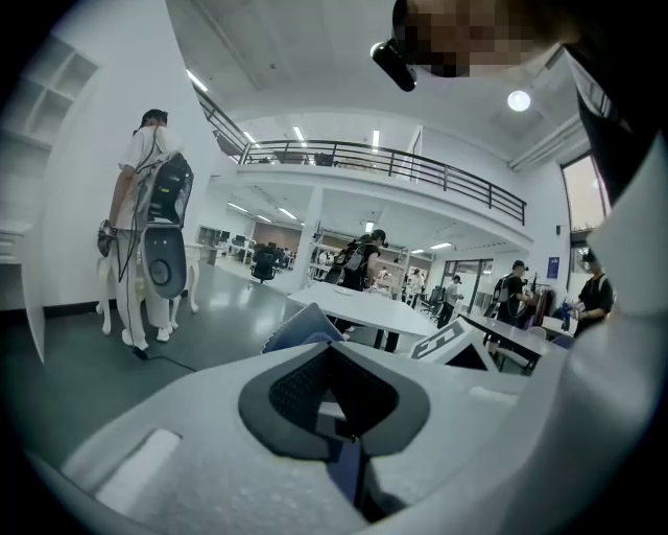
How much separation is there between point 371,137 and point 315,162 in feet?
10.005

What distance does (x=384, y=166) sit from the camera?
3.094 metres

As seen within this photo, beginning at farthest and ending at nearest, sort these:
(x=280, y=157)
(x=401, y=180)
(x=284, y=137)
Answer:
1. (x=284, y=137)
2. (x=280, y=157)
3. (x=401, y=180)

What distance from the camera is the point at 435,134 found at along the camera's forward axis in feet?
9.708

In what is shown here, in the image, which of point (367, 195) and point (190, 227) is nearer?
point (190, 227)

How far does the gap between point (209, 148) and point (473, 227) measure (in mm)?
4943

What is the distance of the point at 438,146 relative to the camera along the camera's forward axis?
2.975 metres

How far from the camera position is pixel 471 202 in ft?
8.213

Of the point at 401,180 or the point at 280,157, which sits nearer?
the point at 401,180

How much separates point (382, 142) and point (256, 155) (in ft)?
14.201

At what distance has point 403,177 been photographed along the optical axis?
309.0 cm

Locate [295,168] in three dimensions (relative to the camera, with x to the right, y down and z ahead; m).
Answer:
(-0.797, -2.160, 3.112)

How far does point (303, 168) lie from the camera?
307.9 centimetres

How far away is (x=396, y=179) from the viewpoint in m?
2.742

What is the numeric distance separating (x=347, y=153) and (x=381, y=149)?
81.1cm

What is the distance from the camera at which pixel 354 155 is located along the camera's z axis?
3.250 meters

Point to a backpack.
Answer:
(151, 231)

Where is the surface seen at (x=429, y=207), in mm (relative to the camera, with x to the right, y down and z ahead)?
(1927, -1173, 2729)
